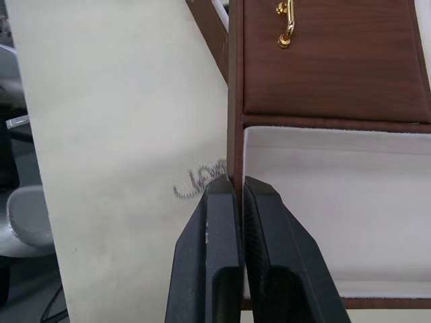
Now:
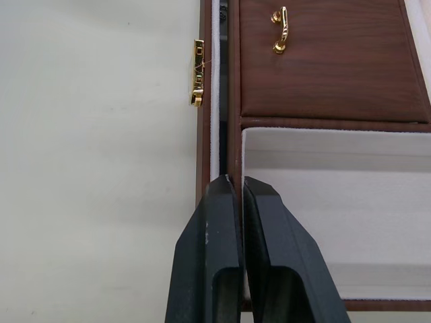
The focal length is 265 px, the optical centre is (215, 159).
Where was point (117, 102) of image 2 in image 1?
[145, 26]
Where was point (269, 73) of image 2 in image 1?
moved
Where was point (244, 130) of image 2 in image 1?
moved
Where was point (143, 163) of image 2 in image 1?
[178, 52]
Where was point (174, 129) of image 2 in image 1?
[186, 28]
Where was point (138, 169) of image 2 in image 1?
[176, 57]
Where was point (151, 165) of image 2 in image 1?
[183, 51]
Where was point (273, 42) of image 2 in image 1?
moved
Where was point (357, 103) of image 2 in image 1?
moved
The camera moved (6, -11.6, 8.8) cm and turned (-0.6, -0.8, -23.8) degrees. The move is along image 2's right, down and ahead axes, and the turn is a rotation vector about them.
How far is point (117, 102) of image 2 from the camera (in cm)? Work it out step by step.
Match in image 1: (145, 26)
Lens distortion: small
Without the rotation = (145, 26) rotated by (0.6, 0.8, 23.8) degrees = (209, 7)
Parallax in y = 7 - 102 = -95 px
Pixels from centre = 7 - 159 = -152 px
Depth = (focal length × move down - pixels from centre × move ahead) / parallax = (265 × (-11.6) - (-152) × 8.8) / (-95) = (-3074 - (-1337.6)) / (-95) = -1736.4 / (-95) = 18.3 cm
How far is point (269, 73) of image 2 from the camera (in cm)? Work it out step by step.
Match in image 1: it moved, so can't triangulate
Depth by eye ≈ 10.6 cm
